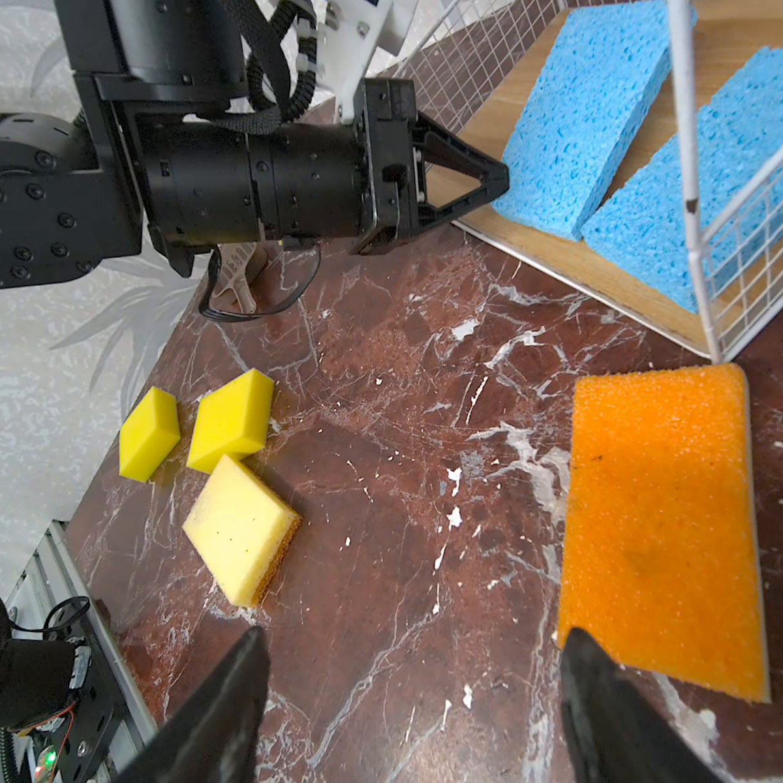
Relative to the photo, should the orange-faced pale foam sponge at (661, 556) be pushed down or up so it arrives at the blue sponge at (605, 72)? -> Up
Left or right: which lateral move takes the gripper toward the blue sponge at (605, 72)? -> Right
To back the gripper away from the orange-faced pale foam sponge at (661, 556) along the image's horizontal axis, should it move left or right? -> Left
